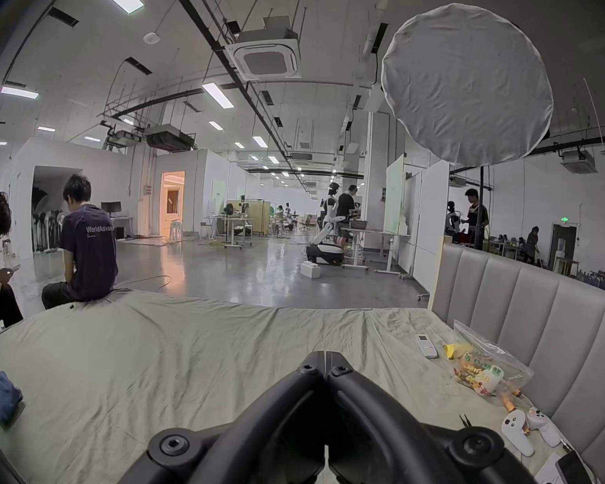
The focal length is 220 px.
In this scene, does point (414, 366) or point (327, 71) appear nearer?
point (414, 366)

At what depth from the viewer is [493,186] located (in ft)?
18.93

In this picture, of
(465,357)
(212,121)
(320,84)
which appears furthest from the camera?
(212,121)

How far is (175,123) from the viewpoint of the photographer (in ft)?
19.15

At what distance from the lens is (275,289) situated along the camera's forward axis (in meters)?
2.73

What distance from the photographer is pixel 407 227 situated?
3.48 m

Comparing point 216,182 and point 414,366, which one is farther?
point 216,182

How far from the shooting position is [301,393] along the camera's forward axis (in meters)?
0.07

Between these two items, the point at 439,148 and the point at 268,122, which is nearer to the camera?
the point at 439,148

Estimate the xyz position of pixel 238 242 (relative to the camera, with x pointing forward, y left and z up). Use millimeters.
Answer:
(5930, 1771, -10)

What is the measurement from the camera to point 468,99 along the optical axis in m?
0.66

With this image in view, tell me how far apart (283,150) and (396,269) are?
567.6 cm

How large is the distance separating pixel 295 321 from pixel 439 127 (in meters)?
1.15

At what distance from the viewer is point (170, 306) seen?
34.78 inches

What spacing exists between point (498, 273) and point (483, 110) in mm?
738

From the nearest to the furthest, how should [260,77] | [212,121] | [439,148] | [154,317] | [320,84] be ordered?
1. [154,317]
2. [439,148]
3. [260,77]
4. [320,84]
5. [212,121]

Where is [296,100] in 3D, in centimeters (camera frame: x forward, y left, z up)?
(621.8, 31.1, 455.9)

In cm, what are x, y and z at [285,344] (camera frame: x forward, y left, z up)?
(68.8, 6.4, -34.3)

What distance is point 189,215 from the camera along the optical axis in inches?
258.41

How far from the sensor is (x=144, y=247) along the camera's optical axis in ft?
16.25

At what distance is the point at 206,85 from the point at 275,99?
11.254 ft

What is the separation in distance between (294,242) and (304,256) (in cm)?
156.6

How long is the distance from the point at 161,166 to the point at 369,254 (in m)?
7.28
